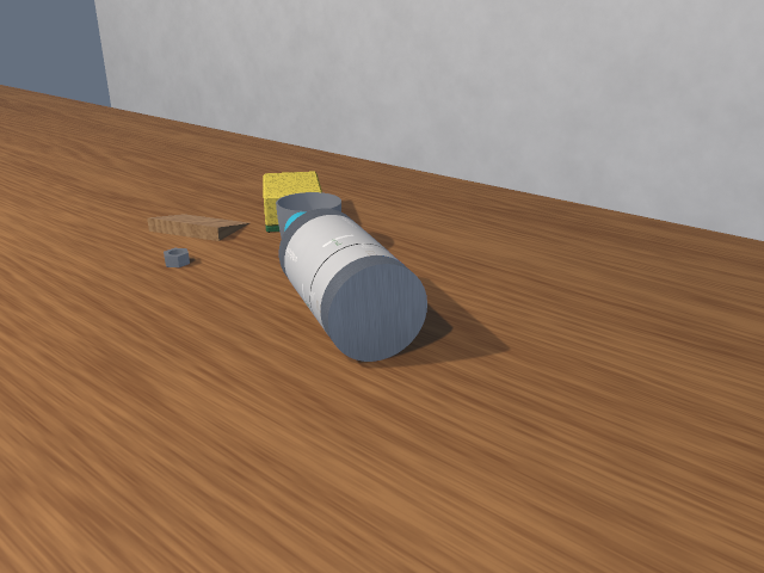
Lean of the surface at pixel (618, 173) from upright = 0°
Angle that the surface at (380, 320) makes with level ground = 90°
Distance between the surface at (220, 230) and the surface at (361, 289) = 0.268 m
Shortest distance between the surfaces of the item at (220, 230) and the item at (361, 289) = 0.099 m
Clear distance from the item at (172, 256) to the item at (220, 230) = 0.048 m
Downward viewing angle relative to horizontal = 24°
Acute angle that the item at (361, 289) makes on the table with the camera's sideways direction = 68°
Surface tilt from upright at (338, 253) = 65°
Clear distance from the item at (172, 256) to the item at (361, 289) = 0.087 m
